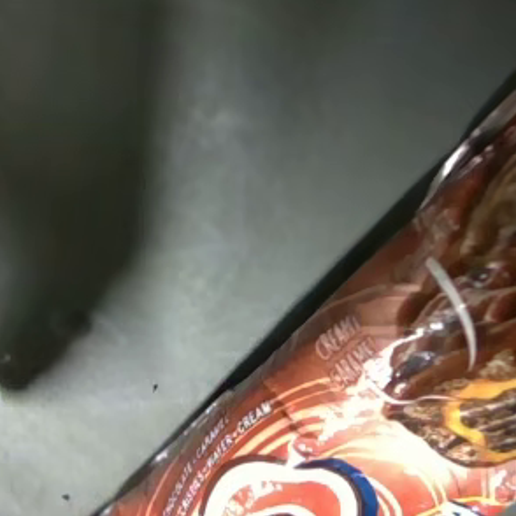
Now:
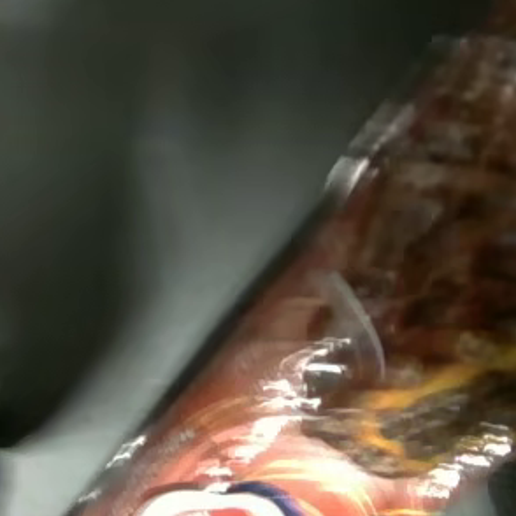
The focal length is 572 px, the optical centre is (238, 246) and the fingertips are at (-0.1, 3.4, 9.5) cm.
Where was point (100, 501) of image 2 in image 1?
[171, 464]
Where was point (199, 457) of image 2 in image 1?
[275, 431]
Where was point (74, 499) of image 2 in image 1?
[143, 460]
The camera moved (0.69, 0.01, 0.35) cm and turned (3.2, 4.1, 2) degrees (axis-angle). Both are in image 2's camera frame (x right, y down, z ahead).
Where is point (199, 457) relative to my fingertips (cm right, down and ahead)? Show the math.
In image 1: (275, 431)
Lens distortion: small
With the camera's turn undone = (275, 431) rotated by (-3.2, -4.1, -2) degrees = (241, 466)
Disparity in x = 241 − 199 = 42 px
Pixels from centre = 241 − 238 = 3 px
Depth = (focal length × move right − pixels from centre × move ahead) ÷ disparity = (572 × 0.69 − 3 × 0.35) ÷ 42 = (394.68 − 1.05) ÷ 42 = 393.63 ÷ 42 = 9.4 cm
Right of the camera = (x − centre x) × depth ÷ focal length = (199 − 238) × 9.4 ÷ 572 = -0.6 cm
Down from the camera = (y − centre y) × depth ÷ focal length = (457 − 246) × 9.4 ÷ 572 = 3.5 cm
Offset = (right, down, depth) − fingertips = (-0.6, 3.5, 9.4) − (-0.1, 3.4, 9.5) = (-0.5, 0.1, -0.1) cm
Is that point where the fingertips would close? yes
